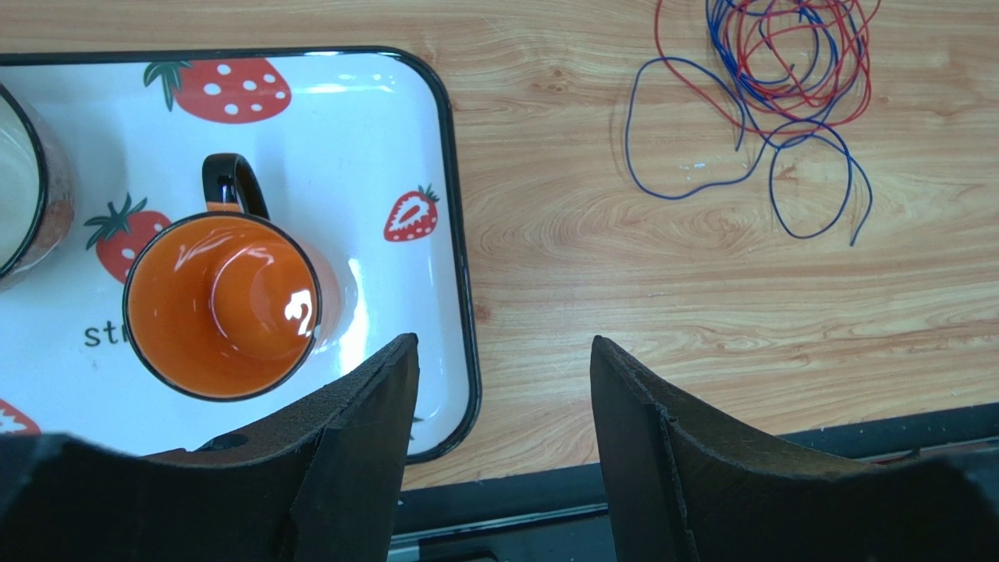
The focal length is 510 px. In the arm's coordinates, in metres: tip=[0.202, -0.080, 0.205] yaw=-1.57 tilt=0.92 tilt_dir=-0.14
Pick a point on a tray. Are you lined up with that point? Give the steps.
Tray: at (463, 292)
Going straight down, the gripper lands at: (453, 322)
Gap right in the image: about 0.007 m
Gap up in the image: about 0.020 m
Image right, in the arm's axes = (cos(yaw), sin(yaw)) = (cos(-1.57), sin(-1.57)) = (0.001, -1.000)
Image up, in the arm's axes = (-sin(yaw), cos(yaw)) = (1.000, 0.001)
Move = gap right * image right + gap up * image up = 0.007 * (0.001, -1.000) + 0.020 * (1.000, 0.001) = (0.020, -0.007) m
New position = tip + move = (0.202, -0.080) + (0.020, -0.007) = (0.222, -0.087) m
Distance to move = sqrt(0.020^2 + (-0.007)^2) = 0.021 m
Lined up (within 0.02 m)? 0.021 >= 0.02, so no
